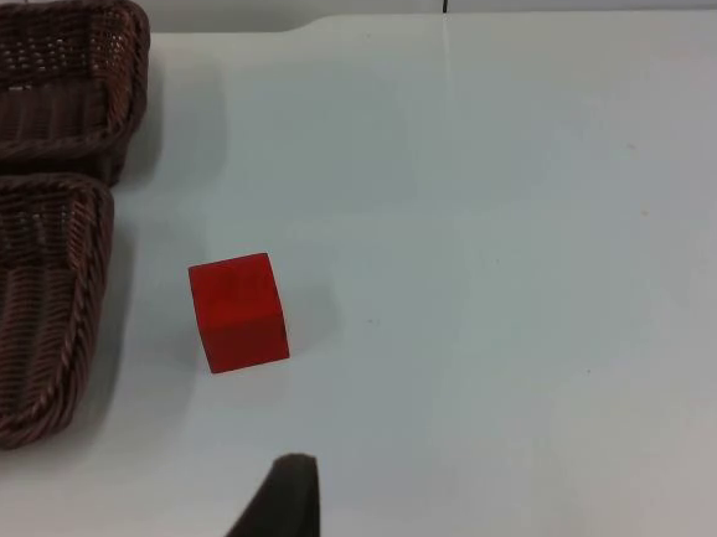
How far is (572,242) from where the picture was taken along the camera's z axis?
1.742ft

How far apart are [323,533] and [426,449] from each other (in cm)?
7.5

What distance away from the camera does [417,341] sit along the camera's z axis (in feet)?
1.559

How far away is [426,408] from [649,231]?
0.219 m

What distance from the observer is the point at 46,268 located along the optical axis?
500 mm

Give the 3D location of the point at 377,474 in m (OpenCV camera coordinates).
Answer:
(0.011, 0.114, 0.414)

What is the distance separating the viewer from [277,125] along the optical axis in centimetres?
62.4

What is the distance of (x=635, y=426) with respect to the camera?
43.3cm

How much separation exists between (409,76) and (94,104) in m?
0.264

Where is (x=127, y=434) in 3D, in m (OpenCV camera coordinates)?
(-0.133, 0.096, 0.433)

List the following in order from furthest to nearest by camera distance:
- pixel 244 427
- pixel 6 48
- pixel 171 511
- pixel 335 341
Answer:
pixel 6 48 > pixel 335 341 > pixel 244 427 > pixel 171 511

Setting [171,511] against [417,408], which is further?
[417,408]

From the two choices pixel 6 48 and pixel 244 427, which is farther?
pixel 6 48

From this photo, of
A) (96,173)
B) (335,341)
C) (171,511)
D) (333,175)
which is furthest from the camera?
(333,175)

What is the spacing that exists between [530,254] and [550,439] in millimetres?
144

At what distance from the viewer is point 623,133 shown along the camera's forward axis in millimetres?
610

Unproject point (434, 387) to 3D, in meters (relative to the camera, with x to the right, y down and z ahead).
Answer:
(0.046, 0.072, 0.452)

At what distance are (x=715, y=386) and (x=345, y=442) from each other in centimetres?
22.1

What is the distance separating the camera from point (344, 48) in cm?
69.9

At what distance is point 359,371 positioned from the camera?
0.460 metres

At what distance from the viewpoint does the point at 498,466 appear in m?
0.416

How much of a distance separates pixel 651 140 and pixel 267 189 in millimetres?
303
